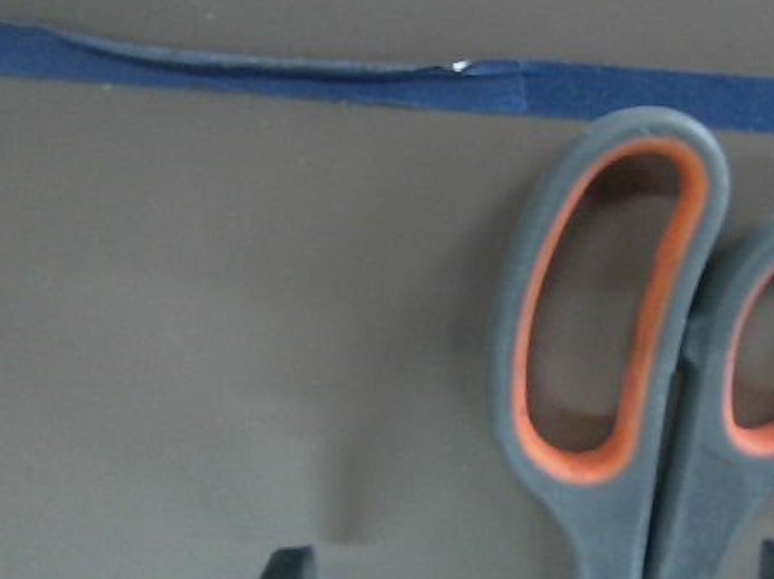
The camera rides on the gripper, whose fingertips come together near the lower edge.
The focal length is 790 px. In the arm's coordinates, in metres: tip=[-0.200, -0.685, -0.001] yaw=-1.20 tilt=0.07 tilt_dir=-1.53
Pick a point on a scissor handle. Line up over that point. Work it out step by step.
Scissor handle: pixel (598, 491)
Spot straight below the gripper: (534, 570)
Gap right in the picture: about 0.013 m
Gap up in the picture: about 0.017 m
Picture right, in the arm's axes = (cos(yaw), sin(yaw)) = (cos(-1.20), sin(-1.20)) = (0.362, -0.932)
Picture up, in the arm's axes = (-sin(yaw), cos(yaw)) = (0.932, 0.362)
Move = gap right * picture right + gap up * picture up = 0.013 * (0.362, -0.932) + 0.017 * (0.932, 0.362) = (0.021, -0.006) m
Target = tip + move = (-0.200, -0.685) + (0.021, -0.006) = (-0.179, -0.691) m
Length of the move = sqrt(0.021^2 + (-0.006)^2) = 0.022 m
Lined up to begin with (within 0.02 m)? 0.022 >= 0.02, so no
